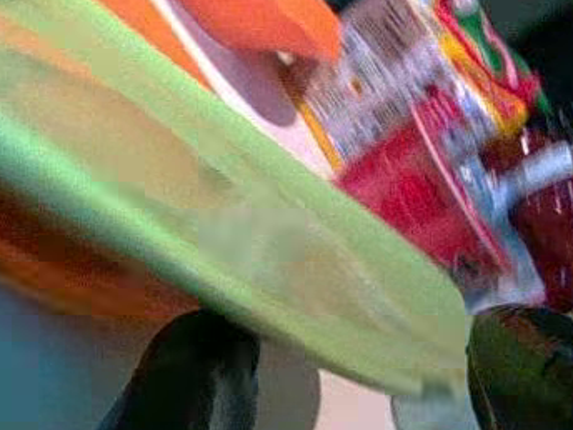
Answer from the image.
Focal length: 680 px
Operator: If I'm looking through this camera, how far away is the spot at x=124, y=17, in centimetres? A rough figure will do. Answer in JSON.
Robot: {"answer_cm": 28}
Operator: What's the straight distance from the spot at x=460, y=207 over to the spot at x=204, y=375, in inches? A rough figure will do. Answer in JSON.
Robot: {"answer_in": 13}
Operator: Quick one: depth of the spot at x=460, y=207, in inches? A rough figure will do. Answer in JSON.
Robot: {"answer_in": 15}
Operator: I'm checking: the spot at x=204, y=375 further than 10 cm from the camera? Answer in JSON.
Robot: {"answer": false}
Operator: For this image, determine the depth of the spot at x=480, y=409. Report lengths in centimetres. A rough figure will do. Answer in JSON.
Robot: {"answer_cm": 10}
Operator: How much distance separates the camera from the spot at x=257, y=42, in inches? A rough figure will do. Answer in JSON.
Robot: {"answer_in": 17}
